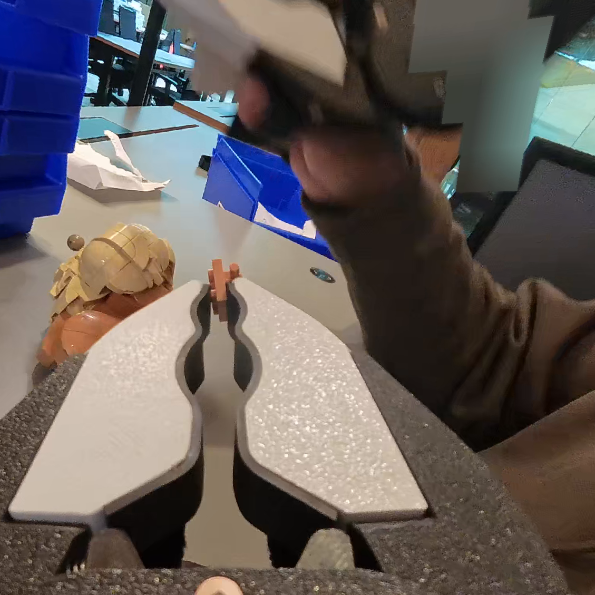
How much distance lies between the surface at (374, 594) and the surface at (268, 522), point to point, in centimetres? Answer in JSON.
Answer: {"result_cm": 2.5}
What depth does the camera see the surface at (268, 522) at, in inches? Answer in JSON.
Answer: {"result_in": 2.8}
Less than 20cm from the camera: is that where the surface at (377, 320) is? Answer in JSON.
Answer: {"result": false}
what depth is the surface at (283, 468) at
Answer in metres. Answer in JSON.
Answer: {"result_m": 0.069}
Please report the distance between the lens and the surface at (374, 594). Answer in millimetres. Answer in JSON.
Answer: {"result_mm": 52}
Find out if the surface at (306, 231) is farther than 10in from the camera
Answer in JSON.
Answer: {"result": true}
